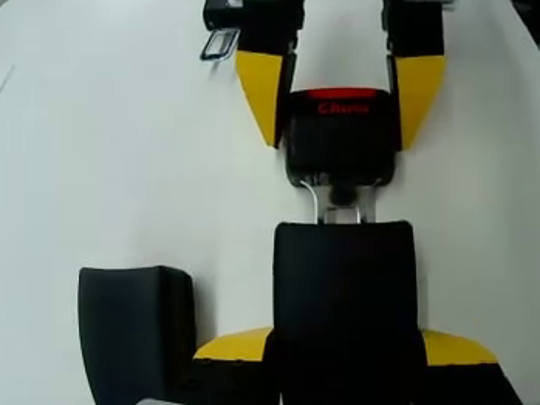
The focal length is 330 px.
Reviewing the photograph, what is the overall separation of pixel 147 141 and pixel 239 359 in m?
0.14

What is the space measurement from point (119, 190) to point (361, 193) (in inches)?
5.23

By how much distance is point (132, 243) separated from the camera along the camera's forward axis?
0.531ft

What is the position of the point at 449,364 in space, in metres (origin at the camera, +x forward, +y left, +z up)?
(0.074, -0.047, -0.047)

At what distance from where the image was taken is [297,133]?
14.0 cm

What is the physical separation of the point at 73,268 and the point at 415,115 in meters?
0.20

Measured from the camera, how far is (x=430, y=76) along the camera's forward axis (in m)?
0.12

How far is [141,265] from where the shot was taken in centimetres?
15.6

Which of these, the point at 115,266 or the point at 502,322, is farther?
the point at 115,266

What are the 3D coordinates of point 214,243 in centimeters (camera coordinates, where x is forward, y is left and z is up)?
(15.3, 2.6, -1.9)

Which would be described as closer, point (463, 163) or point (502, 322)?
point (502, 322)

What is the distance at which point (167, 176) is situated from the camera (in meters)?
0.17

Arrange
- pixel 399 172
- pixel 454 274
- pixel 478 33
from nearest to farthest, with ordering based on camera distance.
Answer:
pixel 454 274 < pixel 399 172 < pixel 478 33

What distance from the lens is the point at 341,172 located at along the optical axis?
134 millimetres

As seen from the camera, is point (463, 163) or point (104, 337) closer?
point (104, 337)

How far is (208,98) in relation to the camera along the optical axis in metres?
0.19

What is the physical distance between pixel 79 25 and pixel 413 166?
1.202 ft

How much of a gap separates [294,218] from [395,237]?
5.4 centimetres

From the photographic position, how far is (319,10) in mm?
206

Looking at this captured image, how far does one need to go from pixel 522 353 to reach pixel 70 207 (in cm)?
25.5

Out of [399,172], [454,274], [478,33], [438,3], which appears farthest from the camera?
[478,33]

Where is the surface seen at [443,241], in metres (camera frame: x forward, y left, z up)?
(0.130, -0.075, -0.019)

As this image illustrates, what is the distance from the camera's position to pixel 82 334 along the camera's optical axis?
0.395 feet
